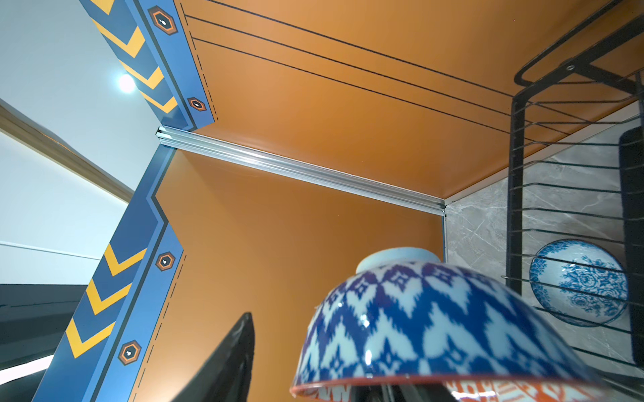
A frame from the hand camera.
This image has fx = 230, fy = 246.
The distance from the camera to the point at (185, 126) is 68.0 centimetres.
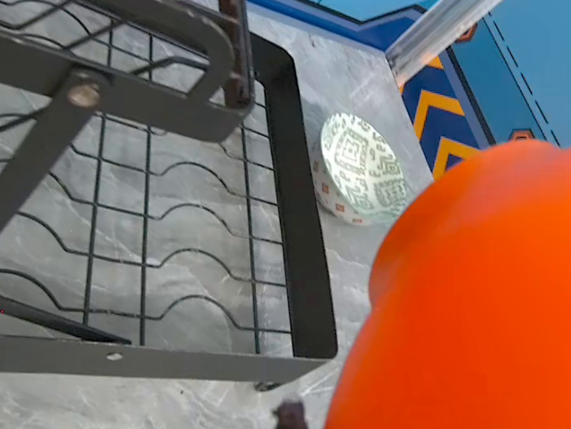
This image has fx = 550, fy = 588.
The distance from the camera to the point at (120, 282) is 41.0 centimetres.
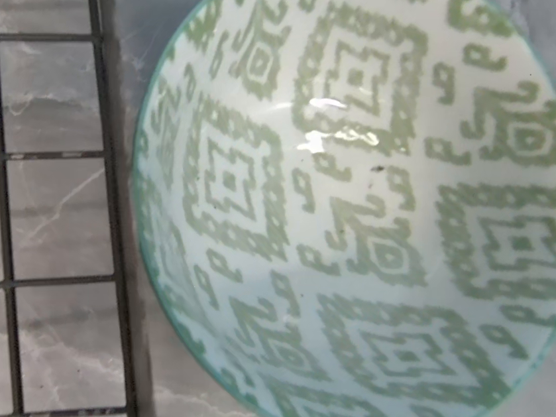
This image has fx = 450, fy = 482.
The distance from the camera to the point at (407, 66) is 15.9 centimetres.
